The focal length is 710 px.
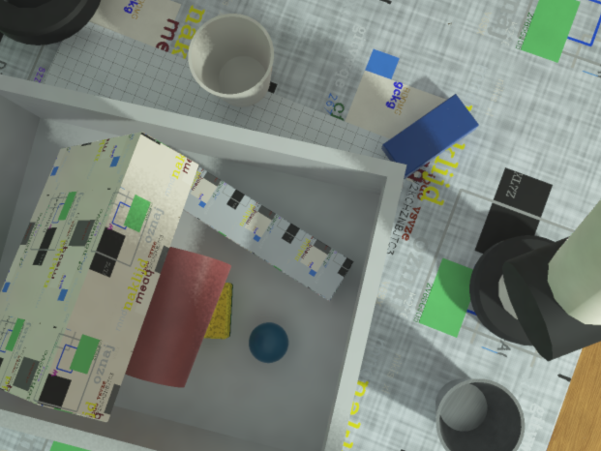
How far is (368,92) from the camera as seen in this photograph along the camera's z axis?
2.435 ft

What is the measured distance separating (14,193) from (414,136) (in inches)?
16.50

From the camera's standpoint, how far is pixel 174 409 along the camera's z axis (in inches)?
28.27

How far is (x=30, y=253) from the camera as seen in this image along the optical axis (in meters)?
0.600

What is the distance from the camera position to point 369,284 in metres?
0.602

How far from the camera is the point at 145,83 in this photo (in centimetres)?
75.5

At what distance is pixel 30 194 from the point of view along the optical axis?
0.748 meters

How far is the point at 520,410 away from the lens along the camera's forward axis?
61.5 centimetres

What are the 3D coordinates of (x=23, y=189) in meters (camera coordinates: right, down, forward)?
(-0.294, -0.039, 0.749)

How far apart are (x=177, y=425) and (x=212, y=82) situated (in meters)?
0.347

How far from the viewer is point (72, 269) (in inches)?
20.96

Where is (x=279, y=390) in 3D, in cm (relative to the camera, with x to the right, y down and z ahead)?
(-2.1, 16.6, 71.4)

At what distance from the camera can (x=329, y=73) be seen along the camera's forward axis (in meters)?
0.746

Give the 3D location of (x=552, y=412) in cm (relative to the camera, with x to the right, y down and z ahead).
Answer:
(24.9, 18.5, 70.2)

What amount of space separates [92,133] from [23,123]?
0.069 meters
